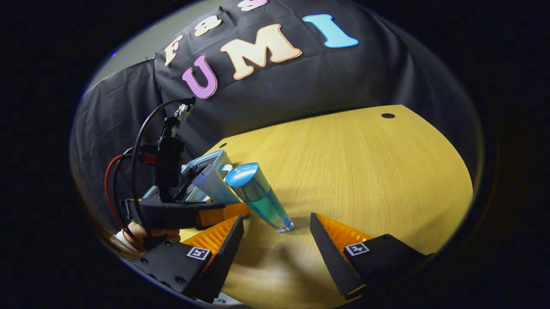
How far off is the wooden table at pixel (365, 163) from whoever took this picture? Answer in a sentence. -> It's 0.256 metres away.
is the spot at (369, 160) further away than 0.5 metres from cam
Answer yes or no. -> no
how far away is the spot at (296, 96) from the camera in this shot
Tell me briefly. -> 0.601 metres from the camera.
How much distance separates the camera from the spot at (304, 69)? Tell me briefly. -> Close to 0.498 metres.
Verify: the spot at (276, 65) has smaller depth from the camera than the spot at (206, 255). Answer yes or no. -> no
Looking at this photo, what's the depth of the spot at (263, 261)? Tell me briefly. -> Maybe 0.162 metres.
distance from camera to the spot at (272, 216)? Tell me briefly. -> Looks like 0.163 metres.
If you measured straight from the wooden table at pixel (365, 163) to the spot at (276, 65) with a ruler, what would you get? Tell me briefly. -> 0.613 metres or so.
